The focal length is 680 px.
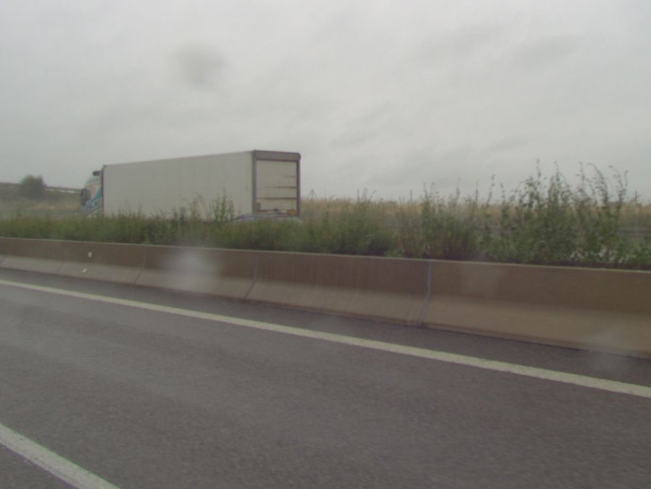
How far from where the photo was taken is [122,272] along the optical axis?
13.9 meters

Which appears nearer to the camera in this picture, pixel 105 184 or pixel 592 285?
pixel 592 285

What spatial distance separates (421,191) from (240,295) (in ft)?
11.1

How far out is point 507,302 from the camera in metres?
7.56

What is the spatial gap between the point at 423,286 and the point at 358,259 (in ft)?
5.92

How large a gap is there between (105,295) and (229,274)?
2849mm

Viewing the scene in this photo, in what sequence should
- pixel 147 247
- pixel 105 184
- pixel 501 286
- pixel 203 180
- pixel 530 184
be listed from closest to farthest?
pixel 501 286 < pixel 530 184 < pixel 147 247 < pixel 203 180 < pixel 105 184

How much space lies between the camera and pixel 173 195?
33.6 m

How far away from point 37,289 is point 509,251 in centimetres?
967

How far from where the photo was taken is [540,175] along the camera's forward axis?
26.8 ft

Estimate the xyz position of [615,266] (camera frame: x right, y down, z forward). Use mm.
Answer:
(3372, 255, 7620)

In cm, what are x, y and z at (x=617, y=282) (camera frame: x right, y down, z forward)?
(295, 38, 664)

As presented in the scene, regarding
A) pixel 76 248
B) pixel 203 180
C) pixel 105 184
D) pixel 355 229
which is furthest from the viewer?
pixel 105 184

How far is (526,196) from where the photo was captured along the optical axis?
29.2 feet

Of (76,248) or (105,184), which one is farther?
(105,184)

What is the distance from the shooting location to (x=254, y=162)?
28.9 meters

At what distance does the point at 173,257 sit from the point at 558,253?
723cm

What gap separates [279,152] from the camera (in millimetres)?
27732

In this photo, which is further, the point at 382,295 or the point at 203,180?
the point at 203,180

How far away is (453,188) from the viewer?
364 inches

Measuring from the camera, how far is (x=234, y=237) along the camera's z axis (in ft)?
39.9

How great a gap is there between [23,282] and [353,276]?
30.6 feet

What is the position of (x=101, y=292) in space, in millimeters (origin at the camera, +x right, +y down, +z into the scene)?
(-4163, 857, 13313)
